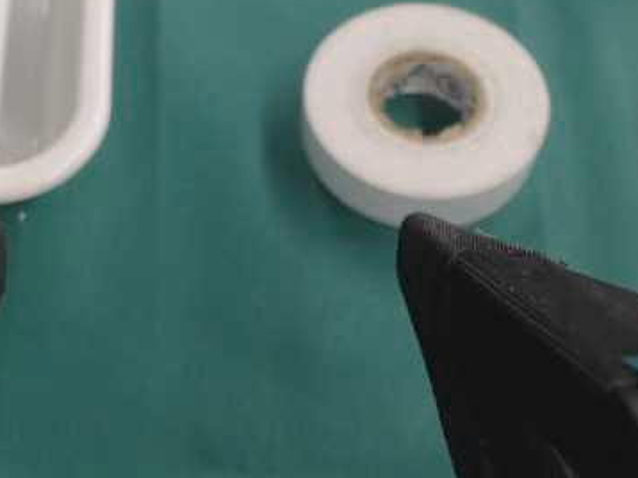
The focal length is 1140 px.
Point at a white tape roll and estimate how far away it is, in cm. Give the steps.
Pixel: (394, 170)
Edge pixels: (303, 115), (549, 115)
Apparent span = 549 - 303 = 246 px
Actual span ≈ 7.6 cm
Depth = focal length × actual span / apparent span = 1140 × 7.6 / 246 = 35.2 cm
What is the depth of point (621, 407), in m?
0.09
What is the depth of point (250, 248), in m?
0.35
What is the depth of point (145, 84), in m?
0.38
